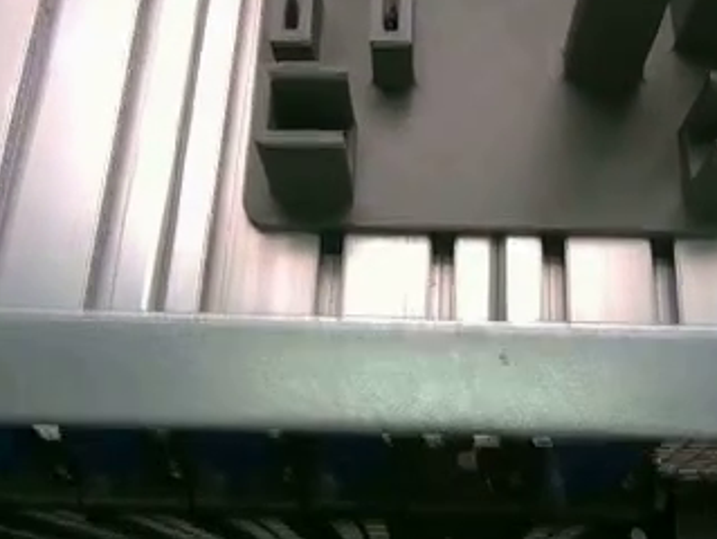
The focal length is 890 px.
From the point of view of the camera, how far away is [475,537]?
205mm

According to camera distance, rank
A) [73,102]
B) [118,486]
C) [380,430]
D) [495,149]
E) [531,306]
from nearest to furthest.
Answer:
[380,430] → [118,486] → [531,306] → [495,149] → [73,102]

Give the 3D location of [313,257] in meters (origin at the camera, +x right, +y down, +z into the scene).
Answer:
(-0.015, -0.004, 0.321)

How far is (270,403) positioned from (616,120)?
24.4 cm

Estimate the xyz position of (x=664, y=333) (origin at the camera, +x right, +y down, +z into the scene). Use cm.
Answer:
(4.4, 0.9, 12.4)

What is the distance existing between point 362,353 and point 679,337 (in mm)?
46

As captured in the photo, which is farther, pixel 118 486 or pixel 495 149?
pixel 495 149

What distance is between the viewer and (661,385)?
0.12m

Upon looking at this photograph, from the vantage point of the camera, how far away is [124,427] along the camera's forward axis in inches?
4.96

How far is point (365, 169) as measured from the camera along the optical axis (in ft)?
1.07

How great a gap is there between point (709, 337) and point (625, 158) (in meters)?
0.21

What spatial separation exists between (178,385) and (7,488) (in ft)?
0.20

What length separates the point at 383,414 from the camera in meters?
0.12

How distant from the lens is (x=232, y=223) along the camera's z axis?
1.078ft

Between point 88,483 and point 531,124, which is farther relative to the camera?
point 531,124

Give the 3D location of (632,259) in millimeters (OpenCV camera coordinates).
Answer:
(99, -4, 312)

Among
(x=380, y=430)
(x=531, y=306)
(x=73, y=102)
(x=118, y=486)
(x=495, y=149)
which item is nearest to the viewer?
(x=380, y=430)

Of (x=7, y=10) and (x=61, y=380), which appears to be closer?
(x=61, y=380)

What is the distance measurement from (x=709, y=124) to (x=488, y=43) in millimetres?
92

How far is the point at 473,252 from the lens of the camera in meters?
0.32

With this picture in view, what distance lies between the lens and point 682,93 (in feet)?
1.09

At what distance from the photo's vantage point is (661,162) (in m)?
0.32
